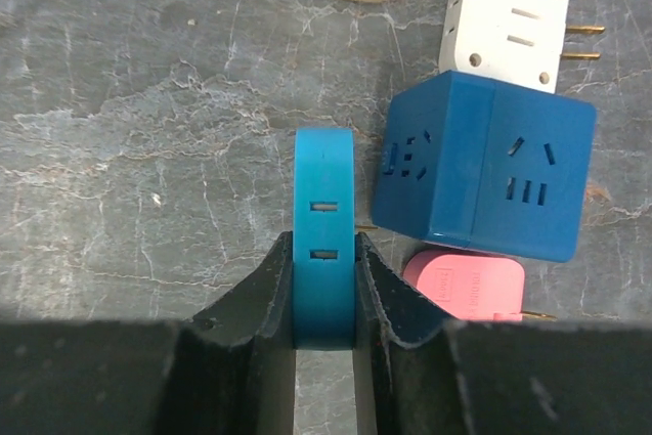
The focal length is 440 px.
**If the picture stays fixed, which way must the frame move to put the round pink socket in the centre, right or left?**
right

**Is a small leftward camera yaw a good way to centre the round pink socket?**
no

